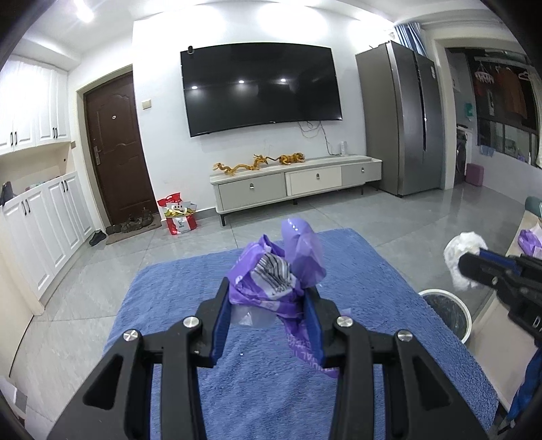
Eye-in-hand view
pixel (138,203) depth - 2.33 meters
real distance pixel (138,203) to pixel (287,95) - 2.21 meters
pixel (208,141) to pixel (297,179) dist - 0.89 meters
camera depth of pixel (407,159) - 1.72 meters
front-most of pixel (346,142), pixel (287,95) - Pixel (287,95)
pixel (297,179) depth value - 1.83 meters
